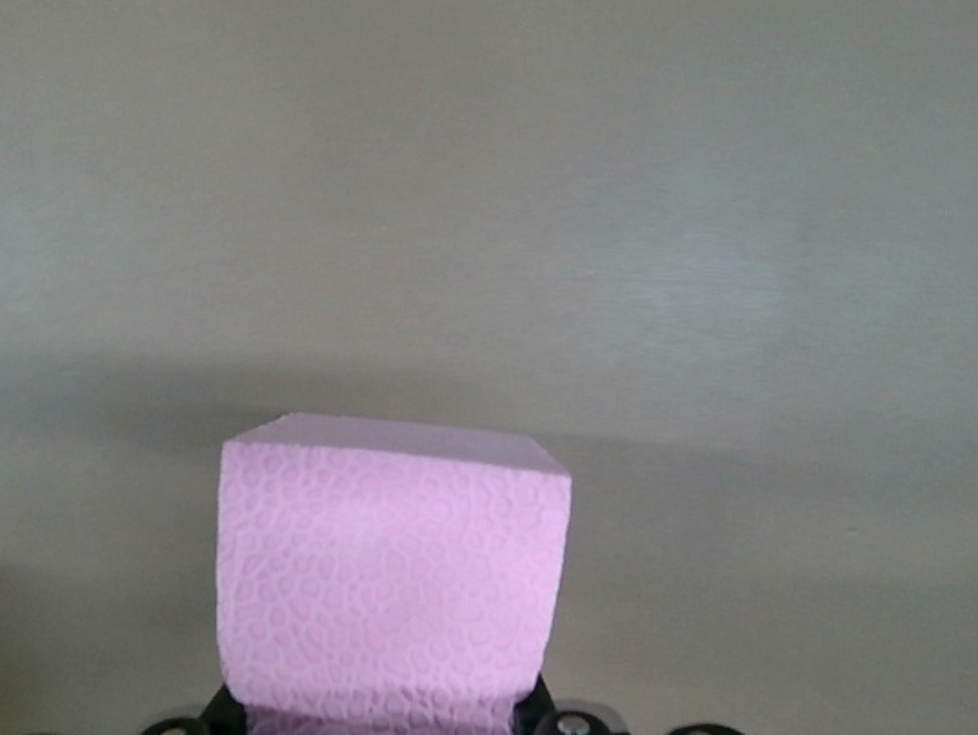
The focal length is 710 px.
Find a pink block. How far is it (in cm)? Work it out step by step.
Location: (389, 552)
Edges: (218, 590), (549, 624)
Size in the image = √((549 - 218)² + (624 - 590)²) = 333 px
Real size ≈ 5.6 cm
Depth = focal length × real size / size in the image = 710 × 5.6 / 333 = 11.9 cm
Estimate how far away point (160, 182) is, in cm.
26.3
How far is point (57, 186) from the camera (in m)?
0.264
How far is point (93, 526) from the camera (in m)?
0.275
